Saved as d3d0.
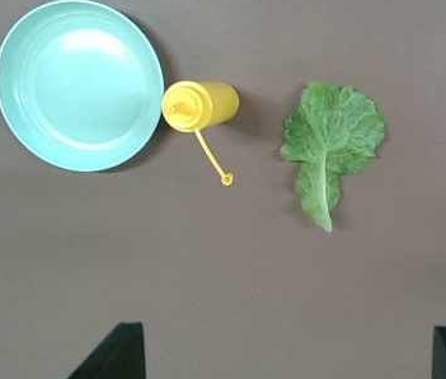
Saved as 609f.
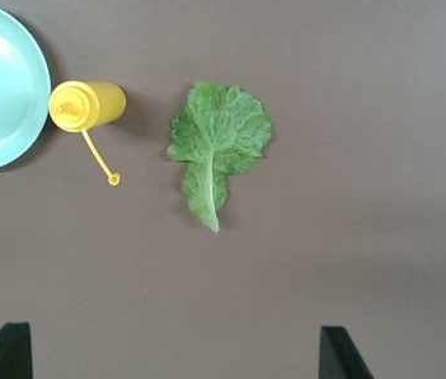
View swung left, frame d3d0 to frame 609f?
No

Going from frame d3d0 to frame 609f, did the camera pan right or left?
Right

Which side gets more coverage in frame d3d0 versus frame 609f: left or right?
Left

